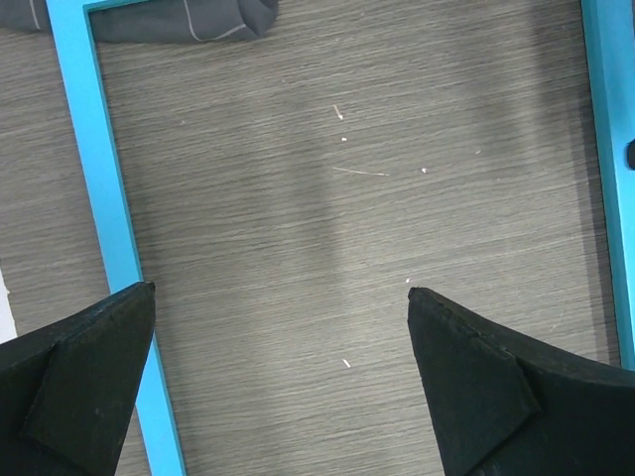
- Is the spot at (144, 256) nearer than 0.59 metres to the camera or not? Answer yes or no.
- yes
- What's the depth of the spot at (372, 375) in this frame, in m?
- I'd estimate 0.294 metres.
